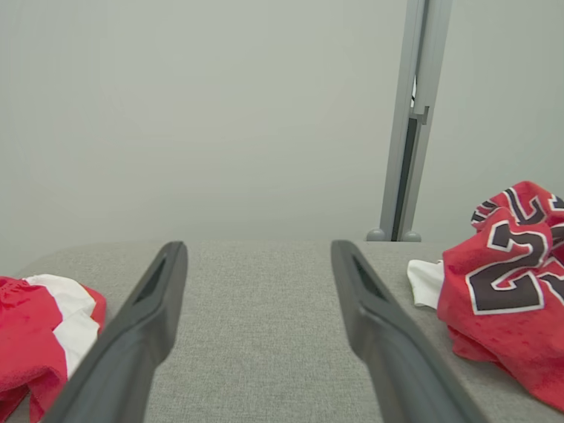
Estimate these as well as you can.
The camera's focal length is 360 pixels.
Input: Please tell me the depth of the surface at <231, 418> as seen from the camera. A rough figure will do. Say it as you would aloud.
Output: Twenty-three centimetres
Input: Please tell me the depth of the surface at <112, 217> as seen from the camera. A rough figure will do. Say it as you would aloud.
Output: Eighty-three centimetres
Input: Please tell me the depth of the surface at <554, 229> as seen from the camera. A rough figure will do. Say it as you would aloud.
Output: Twenty-five centimetres
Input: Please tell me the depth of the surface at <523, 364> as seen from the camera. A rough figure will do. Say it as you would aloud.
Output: Twenty-four centimetres
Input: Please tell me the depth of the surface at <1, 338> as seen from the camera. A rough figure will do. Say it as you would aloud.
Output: Twenty-four centimetres
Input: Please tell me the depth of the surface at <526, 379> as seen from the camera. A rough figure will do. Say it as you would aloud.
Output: Twenty-four centimetres
